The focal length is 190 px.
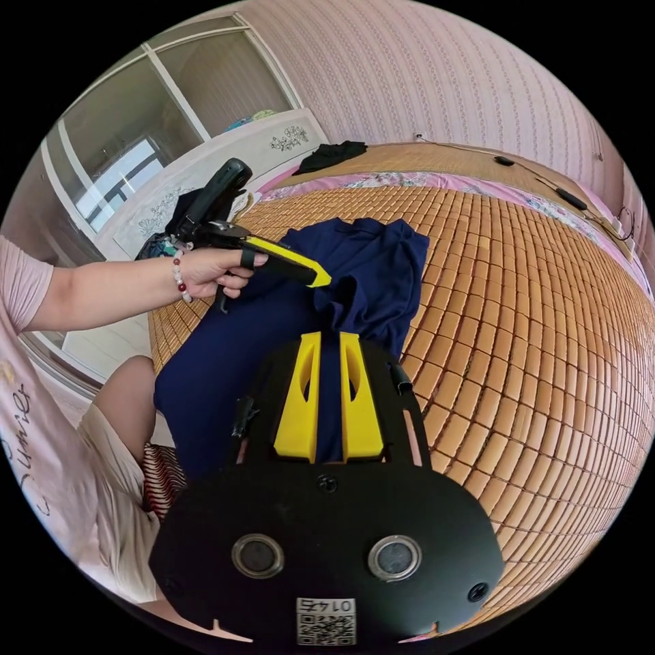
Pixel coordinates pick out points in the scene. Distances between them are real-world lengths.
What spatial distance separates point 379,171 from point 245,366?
0.851 m

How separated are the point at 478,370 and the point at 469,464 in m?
0.097

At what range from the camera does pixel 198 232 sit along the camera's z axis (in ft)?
0.568

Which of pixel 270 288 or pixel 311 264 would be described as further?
pixel 270 288

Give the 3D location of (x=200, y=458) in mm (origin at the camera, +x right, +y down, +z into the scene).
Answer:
(-193, 189, 213)

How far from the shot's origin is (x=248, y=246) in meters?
0.184

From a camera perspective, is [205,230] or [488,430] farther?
[205,230]

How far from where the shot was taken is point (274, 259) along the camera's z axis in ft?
0.631

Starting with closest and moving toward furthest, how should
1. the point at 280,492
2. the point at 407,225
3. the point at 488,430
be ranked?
the point at 280,492 → the point at 488,430 → the point at 407,225

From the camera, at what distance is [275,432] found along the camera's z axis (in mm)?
62

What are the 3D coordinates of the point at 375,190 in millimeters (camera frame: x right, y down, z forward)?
(147, -447, 489)

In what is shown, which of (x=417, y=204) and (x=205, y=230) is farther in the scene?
(x=417, y=204)

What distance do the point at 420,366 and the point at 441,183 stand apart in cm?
58.0

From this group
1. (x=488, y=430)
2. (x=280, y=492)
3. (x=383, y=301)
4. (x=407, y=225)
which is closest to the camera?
(x=280, y=492)

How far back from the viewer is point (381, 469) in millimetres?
47

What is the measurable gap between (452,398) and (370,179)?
2.474 ft

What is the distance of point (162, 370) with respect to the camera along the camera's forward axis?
35.7 cm

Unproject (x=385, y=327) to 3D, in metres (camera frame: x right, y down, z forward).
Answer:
(0.067, -0.007, 0.220)

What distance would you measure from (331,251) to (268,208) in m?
0.611

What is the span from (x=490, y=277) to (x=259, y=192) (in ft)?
4.452

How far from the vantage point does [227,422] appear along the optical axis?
0.761 ft

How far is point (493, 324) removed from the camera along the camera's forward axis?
7.12 inches

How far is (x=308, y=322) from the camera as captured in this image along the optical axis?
0.277m
